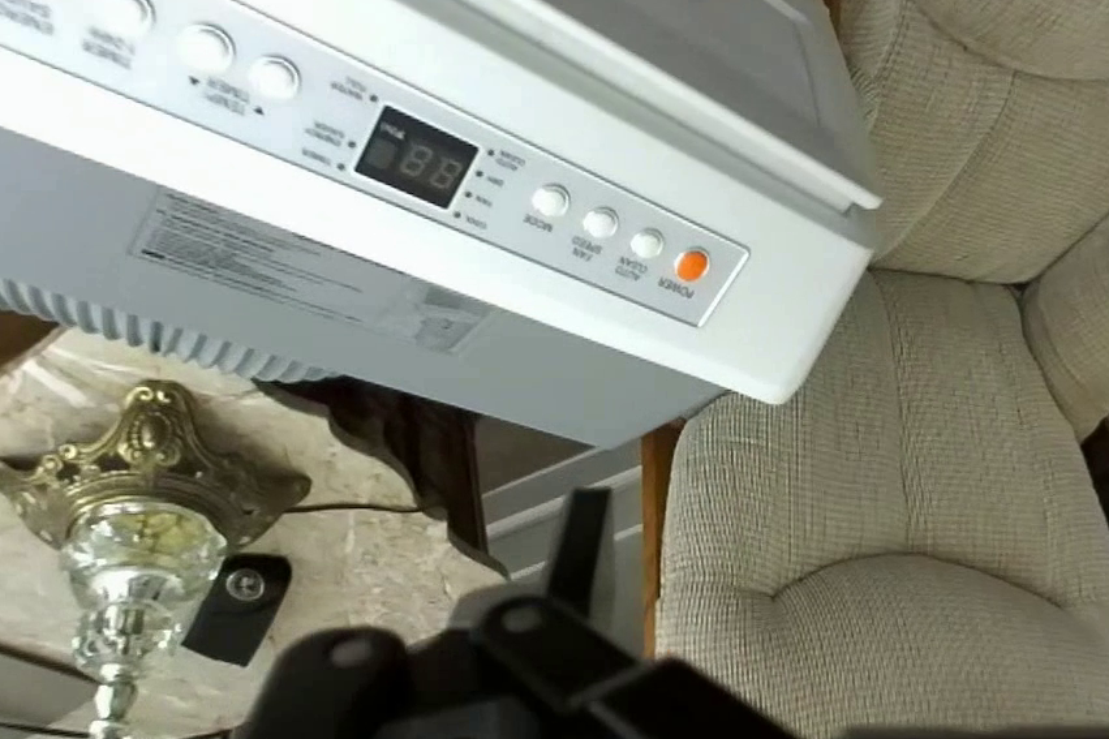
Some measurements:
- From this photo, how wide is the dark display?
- 38 mm
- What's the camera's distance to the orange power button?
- 449 mm
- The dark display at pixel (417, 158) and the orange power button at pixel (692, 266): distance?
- 135 mm
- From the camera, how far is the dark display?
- 373 mm
